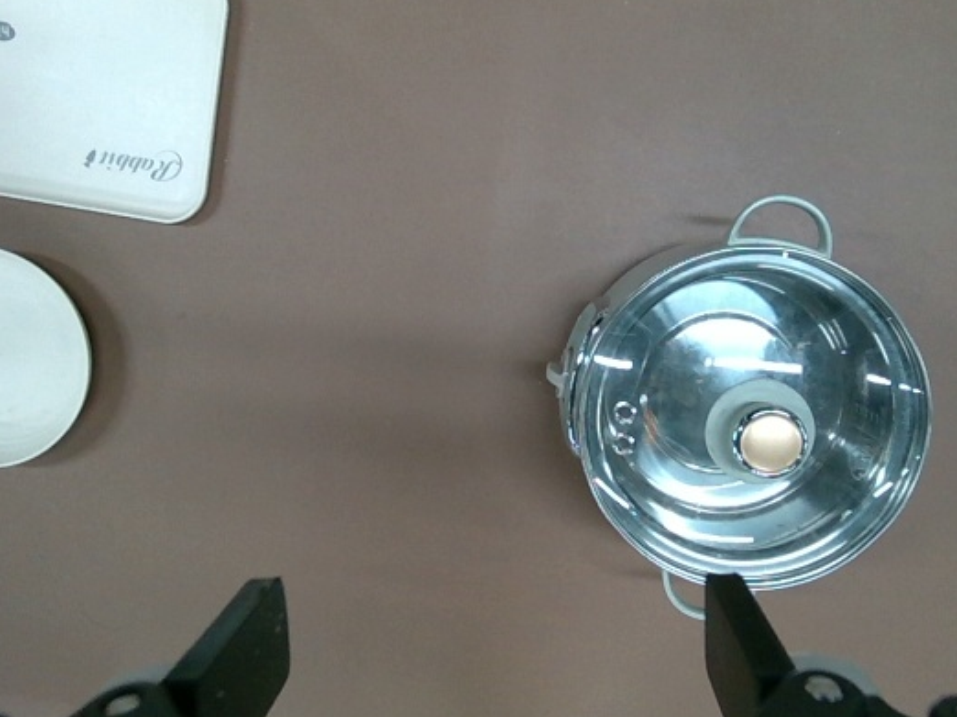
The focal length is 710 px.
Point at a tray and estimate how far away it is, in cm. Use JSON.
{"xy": [79, 68], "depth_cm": 60.8}
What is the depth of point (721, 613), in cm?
13.4
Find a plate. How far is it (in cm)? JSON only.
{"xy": [10, 358], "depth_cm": 63.8}
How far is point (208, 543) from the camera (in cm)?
65.1
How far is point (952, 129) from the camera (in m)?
0.580
